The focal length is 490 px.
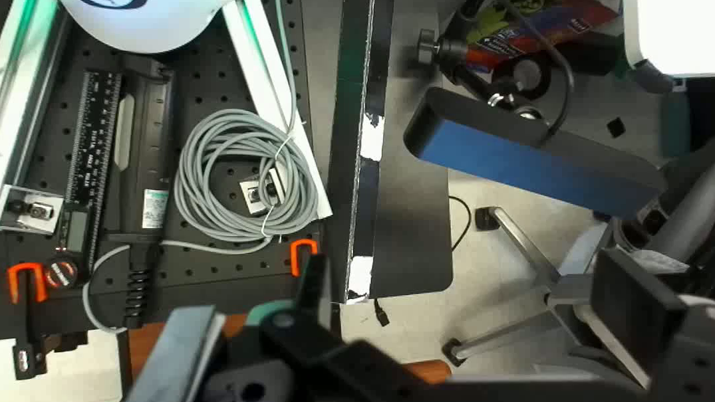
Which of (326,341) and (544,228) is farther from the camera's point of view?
(544,228)

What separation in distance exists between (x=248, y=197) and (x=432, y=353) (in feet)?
3.320

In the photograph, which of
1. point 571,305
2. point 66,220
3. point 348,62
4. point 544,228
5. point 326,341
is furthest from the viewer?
point 544,228

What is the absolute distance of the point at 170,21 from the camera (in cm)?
40.9

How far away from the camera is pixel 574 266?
4.184 ft

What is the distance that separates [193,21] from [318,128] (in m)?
0.155

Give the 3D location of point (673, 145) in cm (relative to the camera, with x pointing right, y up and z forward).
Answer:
(96.8, 16.9, 145.5)

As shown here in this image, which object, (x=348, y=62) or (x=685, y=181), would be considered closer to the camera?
(x=348, y=62)

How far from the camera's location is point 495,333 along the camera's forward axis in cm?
127.7

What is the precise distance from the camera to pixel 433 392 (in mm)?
84

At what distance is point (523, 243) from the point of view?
4.197ft

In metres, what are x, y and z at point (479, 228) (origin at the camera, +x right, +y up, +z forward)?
(0.348, -0.080, 1.375)

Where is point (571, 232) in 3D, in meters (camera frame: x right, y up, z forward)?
(0.626, -0.092, 1.398)

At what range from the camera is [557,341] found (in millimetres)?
1404

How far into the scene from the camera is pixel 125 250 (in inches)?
18.65

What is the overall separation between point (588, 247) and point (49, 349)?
1.203m

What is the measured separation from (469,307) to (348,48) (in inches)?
40.25

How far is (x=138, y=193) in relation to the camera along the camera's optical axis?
1.497 ft

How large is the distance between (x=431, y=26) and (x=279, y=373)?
0.503 metres

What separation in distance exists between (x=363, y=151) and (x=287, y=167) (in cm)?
8.2

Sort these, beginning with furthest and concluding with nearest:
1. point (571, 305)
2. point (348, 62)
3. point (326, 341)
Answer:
point (571, 305), point (348, 62), point (326, 341)

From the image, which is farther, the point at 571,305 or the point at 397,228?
the point at 571,305

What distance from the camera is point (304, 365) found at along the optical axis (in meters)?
0.095
